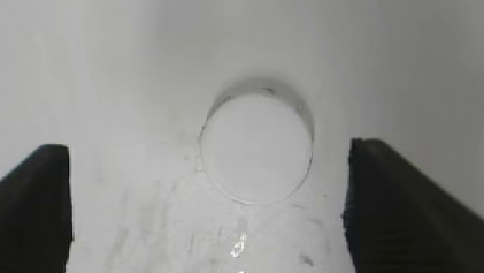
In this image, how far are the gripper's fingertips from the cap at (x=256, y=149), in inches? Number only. 3.2
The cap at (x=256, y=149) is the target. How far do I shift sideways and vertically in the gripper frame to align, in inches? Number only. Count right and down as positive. 0.7, 1.5
